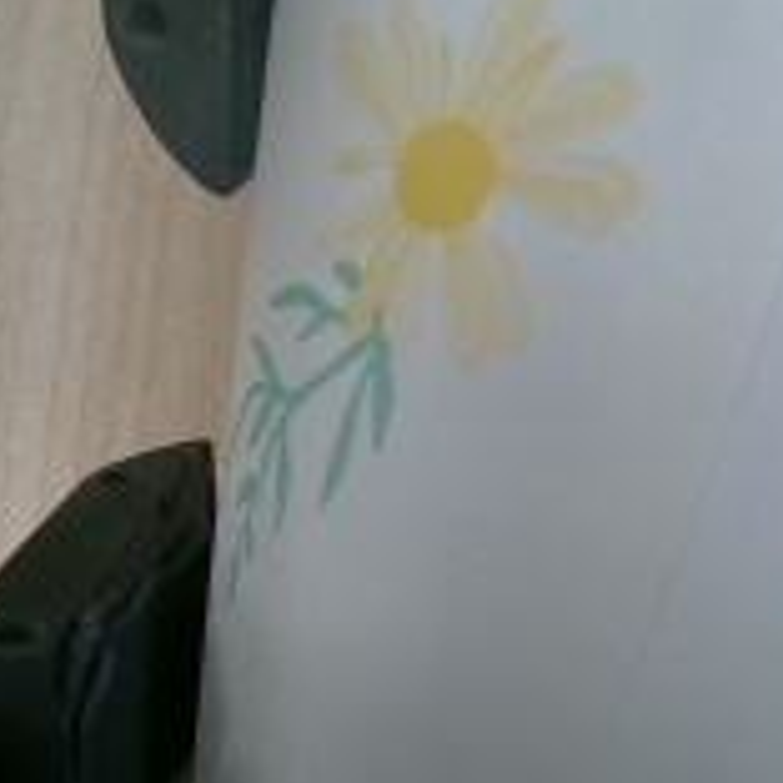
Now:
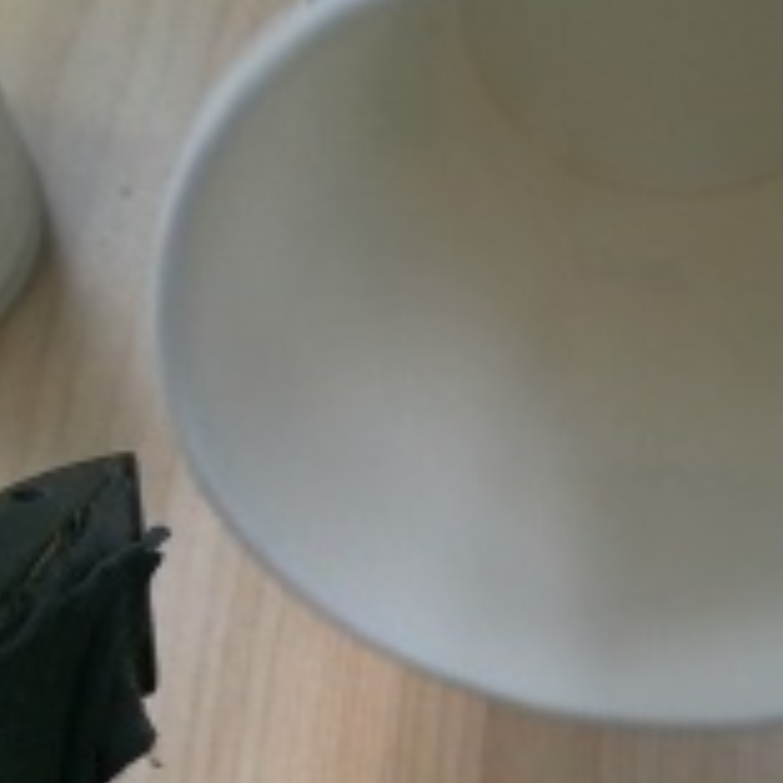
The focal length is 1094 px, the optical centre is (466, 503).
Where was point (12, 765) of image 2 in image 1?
on the gripper
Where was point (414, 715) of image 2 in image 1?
hidden
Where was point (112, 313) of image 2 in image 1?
out of view
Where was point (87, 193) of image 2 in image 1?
out of view
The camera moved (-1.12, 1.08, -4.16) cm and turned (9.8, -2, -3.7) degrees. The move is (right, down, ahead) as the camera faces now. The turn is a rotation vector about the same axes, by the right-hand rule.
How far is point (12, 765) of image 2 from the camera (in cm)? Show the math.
Match in image 1: it moves with the camera, so can't triangulate
Depth by eye ≈ 7.4 cm
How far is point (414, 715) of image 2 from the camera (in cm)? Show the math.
Match in image 1: hidden, so can't triangulate
Depth by eye ≈ 20.2 cm
